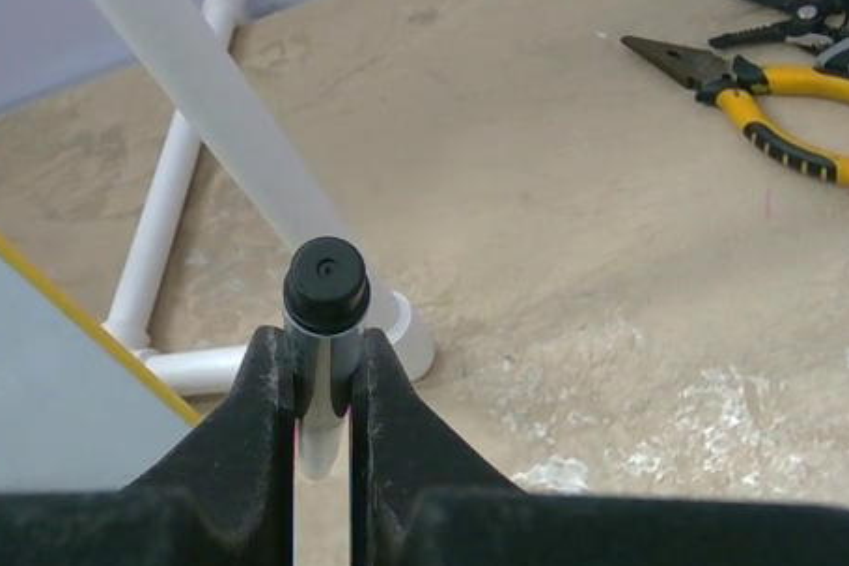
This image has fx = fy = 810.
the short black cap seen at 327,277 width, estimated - 1.1 centimetres
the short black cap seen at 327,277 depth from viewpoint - 10.3 centimetres
